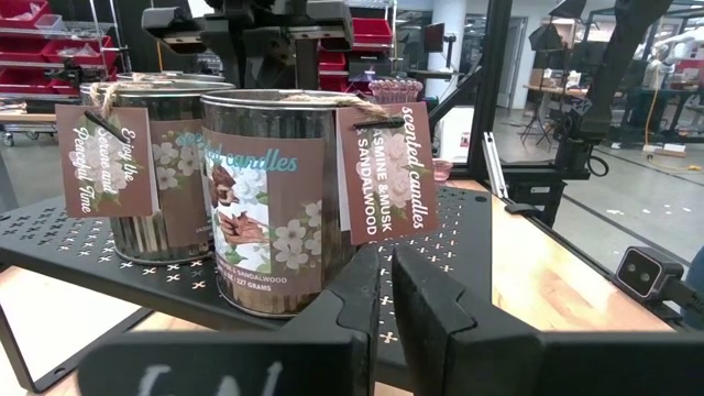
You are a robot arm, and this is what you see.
nearest pick (the point at <418, 127>, the point at <532, 283>) = point at <418, 127>
farther one between the point at <144, 243> and the point at <438, 312> = point at <144, 243>
the point at <268, 321> depth from viewpoint (centimetres) = 15
